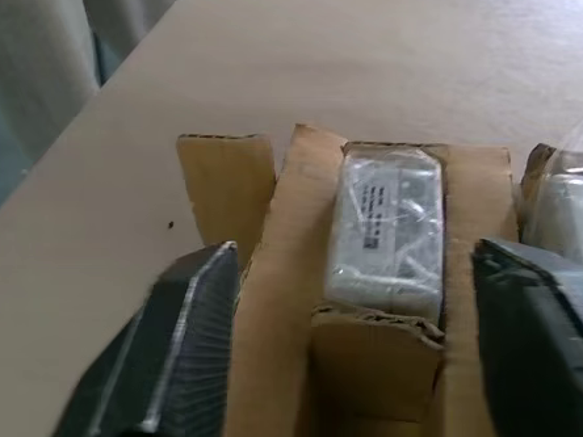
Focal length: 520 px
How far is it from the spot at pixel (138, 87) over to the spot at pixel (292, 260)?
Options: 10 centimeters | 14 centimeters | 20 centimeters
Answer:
14 centimeters
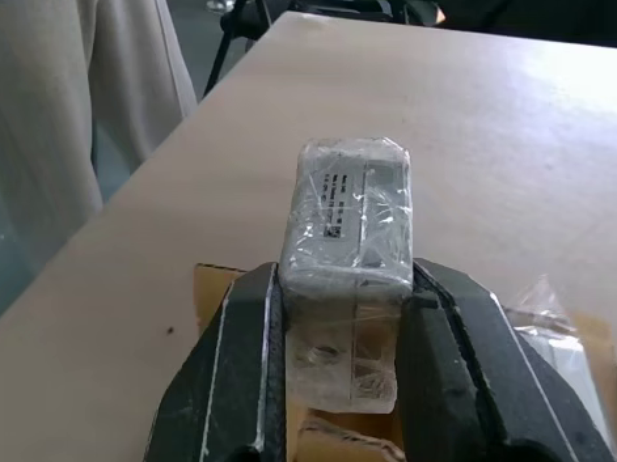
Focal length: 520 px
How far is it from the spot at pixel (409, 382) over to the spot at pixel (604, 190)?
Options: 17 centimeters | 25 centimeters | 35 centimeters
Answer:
25 centimeters
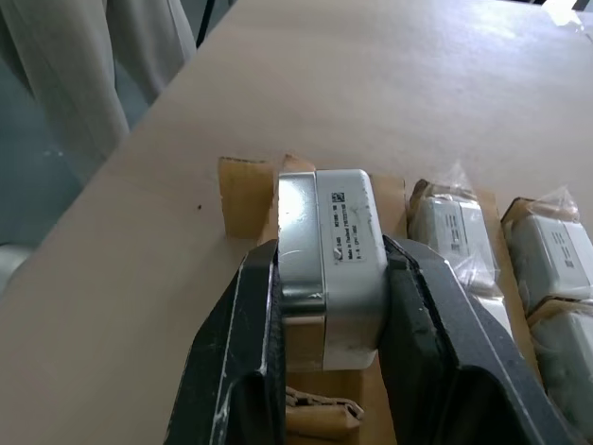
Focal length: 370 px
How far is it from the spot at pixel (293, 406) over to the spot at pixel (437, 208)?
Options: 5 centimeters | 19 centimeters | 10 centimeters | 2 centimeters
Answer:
10 centimeters
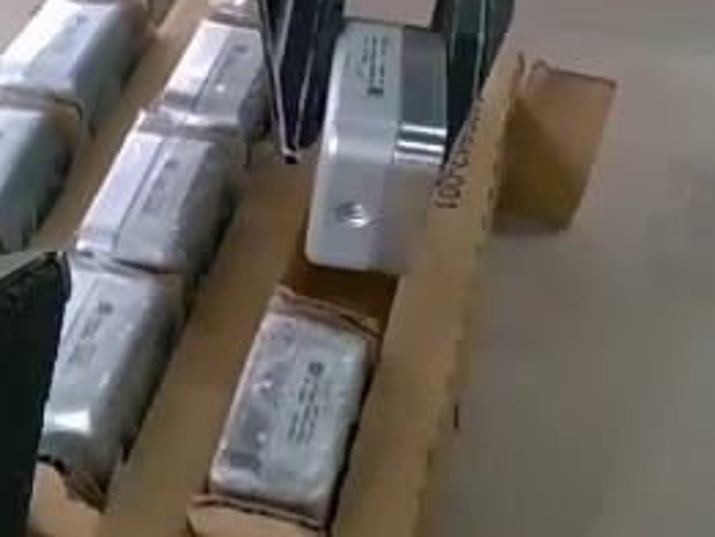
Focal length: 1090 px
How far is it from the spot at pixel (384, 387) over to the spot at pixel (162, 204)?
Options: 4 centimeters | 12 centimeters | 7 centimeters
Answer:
7 centimeters
